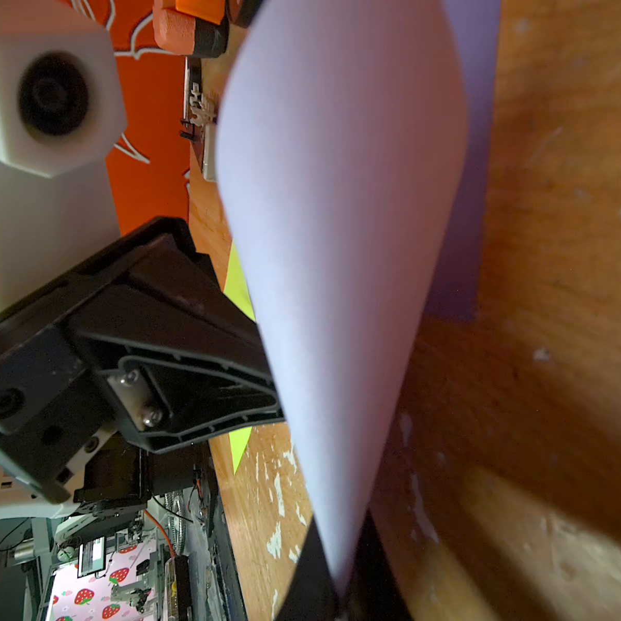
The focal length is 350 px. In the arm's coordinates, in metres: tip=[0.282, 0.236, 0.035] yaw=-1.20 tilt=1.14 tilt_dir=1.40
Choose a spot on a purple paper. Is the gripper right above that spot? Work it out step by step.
Purple paper: at (459, 268)
Going straight down, the gripper lands at: (409, 483)
Error right in the picture: about 0.021 m
Error up in the picture: about 0.059 m
Picture right, in the arm's axes = (cos(yaw), sin(yaw)) = (cos(-1.20), sin(-1.20)) = (0.362, -0.932)
Picture up, in the arm's axes = (-sin(yaw), cos(yaw)) = (0.932, 0.362)
Move = error right * picture right + error up * picture up = 0.021 * (0.362, -0.932) + 0.059 * (0.932, 0.362) = (0.063, 0.002) m
Target = tip + move = (0.282, 0.236) + (0.063, 0.002) = (0.345, 0.238) m
Length of the move = sqrt(0.063^2 + 0.002^2) = 0.063 m
Lined up (within 0.02 m)? 0.063 >= 0.02, so no
